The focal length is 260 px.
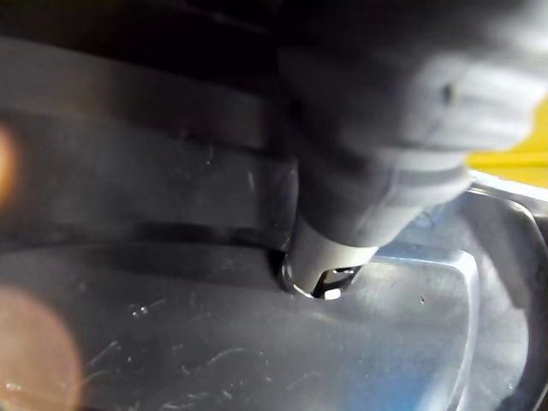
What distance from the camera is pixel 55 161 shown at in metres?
0.111

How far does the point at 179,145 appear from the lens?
121 millimetres

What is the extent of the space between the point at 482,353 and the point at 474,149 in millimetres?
170

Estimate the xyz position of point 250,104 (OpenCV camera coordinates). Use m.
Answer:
(-0.015, -0.052, 0.125)

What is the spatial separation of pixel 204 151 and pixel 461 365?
0.197 m

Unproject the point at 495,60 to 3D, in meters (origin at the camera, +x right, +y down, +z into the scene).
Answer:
(0.043, -0.031, 0.052)

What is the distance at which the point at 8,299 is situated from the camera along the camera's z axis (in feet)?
0.343

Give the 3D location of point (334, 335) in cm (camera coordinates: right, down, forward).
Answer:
(2.7, 6.2, 13.1)

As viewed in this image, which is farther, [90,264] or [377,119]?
[90,264]

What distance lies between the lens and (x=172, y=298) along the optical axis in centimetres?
11.8

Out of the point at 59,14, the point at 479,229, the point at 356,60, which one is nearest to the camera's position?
the point at 356,60

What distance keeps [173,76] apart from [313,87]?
0.268 feet

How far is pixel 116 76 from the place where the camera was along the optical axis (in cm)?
11.3

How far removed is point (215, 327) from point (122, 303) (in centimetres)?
4.2

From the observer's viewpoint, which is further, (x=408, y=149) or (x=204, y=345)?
(x=204, y=345)

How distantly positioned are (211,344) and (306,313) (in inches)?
1.86

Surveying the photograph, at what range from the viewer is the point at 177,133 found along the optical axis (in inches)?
4.73

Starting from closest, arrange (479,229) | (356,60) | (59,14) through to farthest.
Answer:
(356,60)
(59,14)
(479,229)

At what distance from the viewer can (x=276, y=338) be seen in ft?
0.410

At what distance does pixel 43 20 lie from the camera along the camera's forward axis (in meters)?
0.104

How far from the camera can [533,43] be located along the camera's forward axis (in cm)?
4.7

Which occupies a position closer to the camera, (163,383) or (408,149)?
(408,149)

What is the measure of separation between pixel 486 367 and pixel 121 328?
22.0 centimetres
